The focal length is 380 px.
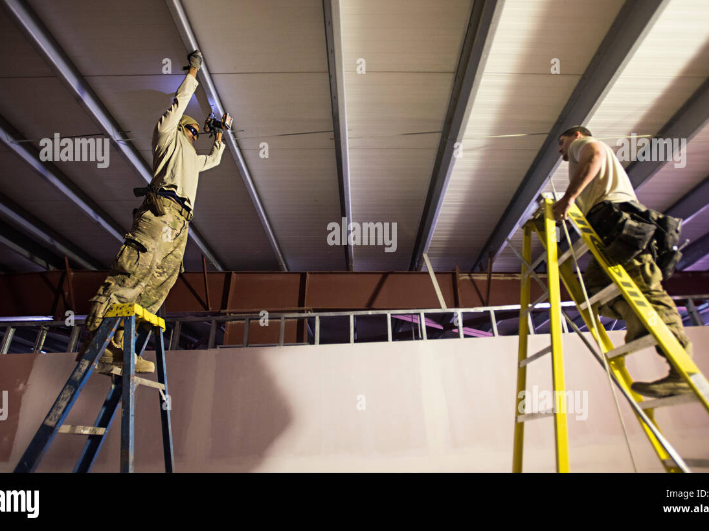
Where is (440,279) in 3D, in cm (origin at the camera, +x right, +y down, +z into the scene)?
(151, 24, 669)

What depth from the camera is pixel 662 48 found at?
4.19 meters

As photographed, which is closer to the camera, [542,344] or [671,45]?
[671,45]

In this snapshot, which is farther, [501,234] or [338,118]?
[501,234]

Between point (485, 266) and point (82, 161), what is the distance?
752cm

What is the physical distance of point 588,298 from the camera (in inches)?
93.8

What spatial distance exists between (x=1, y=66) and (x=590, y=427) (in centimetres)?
829

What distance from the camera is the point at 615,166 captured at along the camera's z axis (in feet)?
8.55

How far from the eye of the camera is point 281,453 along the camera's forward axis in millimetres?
4780

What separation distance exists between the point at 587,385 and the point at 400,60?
4688 mm

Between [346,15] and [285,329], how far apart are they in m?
4.35

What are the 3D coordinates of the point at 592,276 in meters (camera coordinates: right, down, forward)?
(1.66, 0.08, 2.64)

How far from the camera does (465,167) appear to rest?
585 centimetres

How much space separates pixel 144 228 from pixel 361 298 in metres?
4.15

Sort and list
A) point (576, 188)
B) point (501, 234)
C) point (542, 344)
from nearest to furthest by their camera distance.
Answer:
point (576, 188) < point (542, 344) < point (501, 234)

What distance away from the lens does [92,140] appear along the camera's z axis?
18.2 feet

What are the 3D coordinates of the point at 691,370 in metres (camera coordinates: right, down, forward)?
(1.56, 0.49, 1.75)

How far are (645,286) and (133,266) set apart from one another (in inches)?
133

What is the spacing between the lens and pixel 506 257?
27.1ft

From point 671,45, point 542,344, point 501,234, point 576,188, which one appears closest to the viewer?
point 576,188

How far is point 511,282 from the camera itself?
672 centimetres

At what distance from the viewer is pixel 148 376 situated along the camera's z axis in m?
5.51

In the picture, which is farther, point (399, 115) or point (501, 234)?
point (501, 234)
